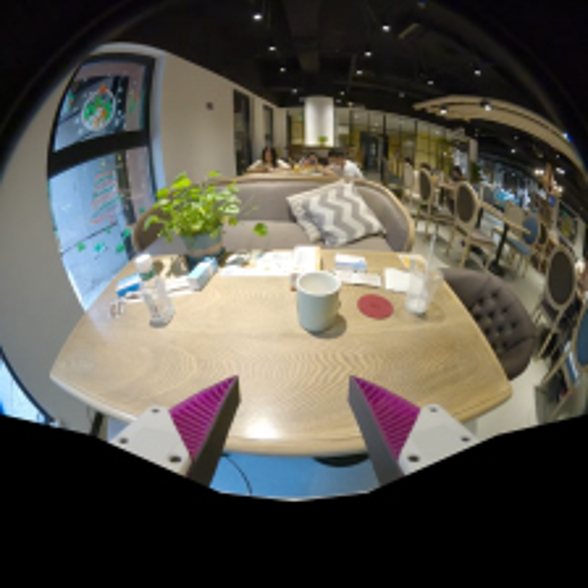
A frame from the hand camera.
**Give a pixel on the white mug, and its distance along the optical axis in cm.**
(316, 300), 41.7 cm

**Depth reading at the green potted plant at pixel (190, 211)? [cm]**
58.5 cm

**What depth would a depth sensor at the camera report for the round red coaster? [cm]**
52.2 cm

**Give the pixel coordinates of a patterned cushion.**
(334, 213)

